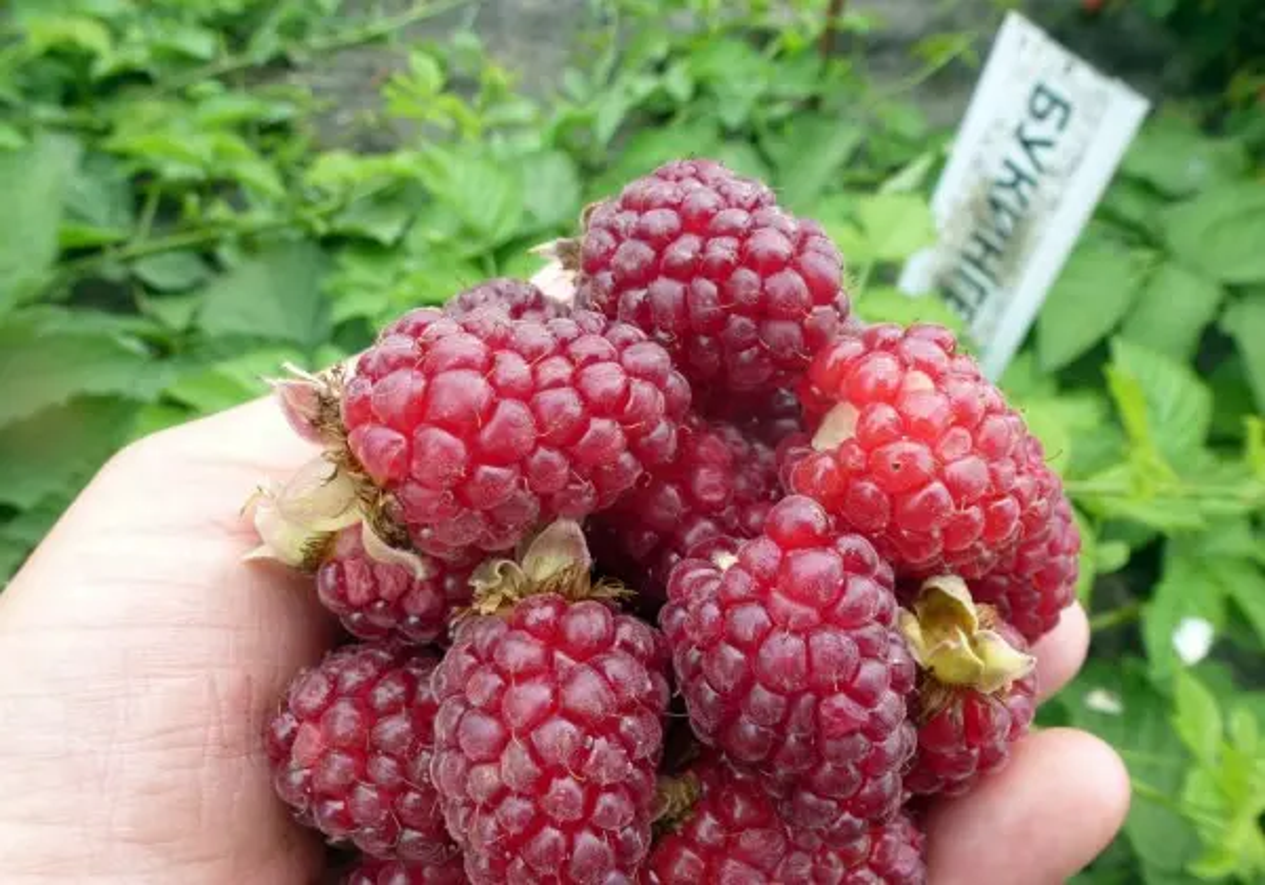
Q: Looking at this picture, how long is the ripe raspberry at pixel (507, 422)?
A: 1.5 inches.
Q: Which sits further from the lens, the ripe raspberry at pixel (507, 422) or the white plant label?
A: The white plant label.
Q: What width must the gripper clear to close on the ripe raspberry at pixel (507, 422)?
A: 1.1 inches.
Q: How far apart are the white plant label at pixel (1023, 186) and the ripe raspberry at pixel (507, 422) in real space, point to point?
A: 5.8 inches.
